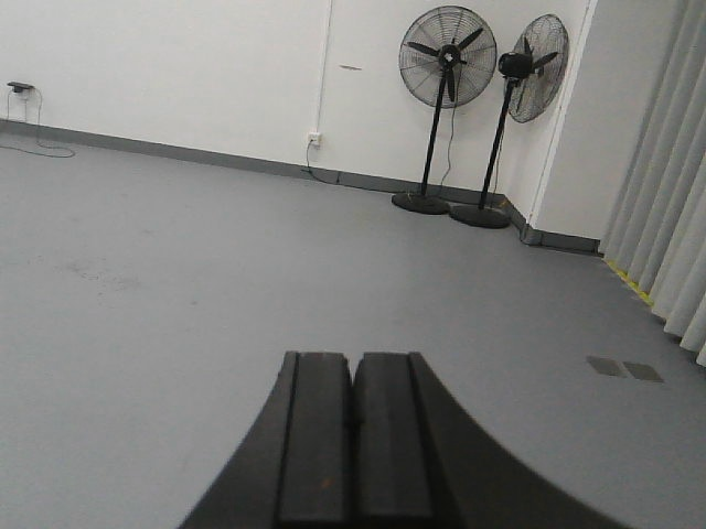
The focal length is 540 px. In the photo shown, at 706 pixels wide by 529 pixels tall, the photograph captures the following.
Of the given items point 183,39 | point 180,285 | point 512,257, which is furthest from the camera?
point 183,39

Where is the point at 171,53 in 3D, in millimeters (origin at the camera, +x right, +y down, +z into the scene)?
(-1164, -1293, 3641)

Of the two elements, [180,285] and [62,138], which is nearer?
[180,285]

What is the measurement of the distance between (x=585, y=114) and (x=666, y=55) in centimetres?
44.9

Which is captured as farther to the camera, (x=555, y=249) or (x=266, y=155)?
(x=266, y=155)

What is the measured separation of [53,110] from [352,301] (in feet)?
9.514

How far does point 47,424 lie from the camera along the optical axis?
1.346 metres

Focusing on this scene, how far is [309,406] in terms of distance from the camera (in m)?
0.108

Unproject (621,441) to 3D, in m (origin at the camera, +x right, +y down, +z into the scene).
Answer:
(0.797, 0.563, 1.589)

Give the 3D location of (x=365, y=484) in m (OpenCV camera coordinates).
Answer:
(0.003, 0.039, 0.091)

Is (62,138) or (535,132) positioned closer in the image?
(535,132)

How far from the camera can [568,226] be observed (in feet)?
10.175

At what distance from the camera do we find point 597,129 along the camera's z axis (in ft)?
9.520

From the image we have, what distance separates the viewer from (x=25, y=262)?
2125mm

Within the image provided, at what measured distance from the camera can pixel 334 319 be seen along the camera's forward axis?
6.641ft

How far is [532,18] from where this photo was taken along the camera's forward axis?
3.400 m

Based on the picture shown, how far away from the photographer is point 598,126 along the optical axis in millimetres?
2894

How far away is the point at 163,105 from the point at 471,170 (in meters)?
2.163

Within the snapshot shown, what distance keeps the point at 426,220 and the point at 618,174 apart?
1079mm

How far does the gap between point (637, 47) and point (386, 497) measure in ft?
10.535

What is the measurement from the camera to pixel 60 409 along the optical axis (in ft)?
4.589

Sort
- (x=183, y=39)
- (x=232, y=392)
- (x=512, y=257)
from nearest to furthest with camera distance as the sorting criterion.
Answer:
(x=232, y=392)
(x=512, y=257)
(x=183, y=39)

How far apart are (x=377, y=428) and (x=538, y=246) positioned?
3.243 m
